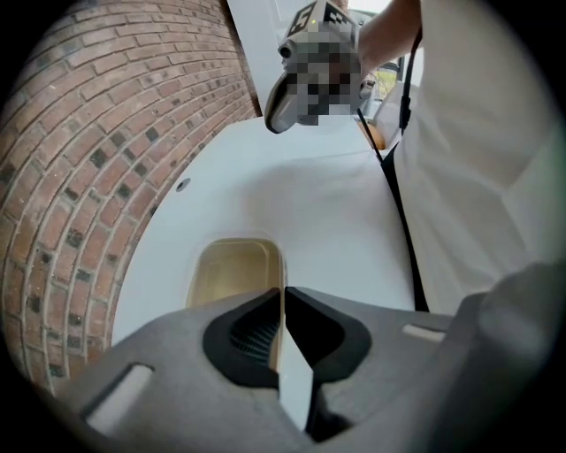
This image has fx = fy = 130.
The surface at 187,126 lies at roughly 0.393 meters from the camera.
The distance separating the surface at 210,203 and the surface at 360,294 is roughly 0.319 meters.
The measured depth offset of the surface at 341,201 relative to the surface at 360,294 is 0.075 meters.
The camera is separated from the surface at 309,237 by 0.194 meters.
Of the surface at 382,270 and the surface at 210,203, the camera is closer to the surface at 382,270.
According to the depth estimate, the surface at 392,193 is 0.208 meters from the camera.
